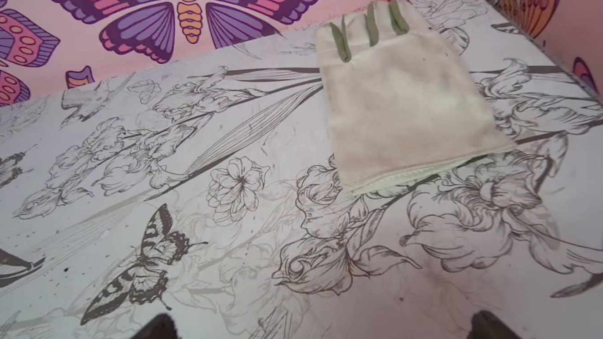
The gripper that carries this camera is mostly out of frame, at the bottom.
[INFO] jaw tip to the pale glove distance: 21.1 cm
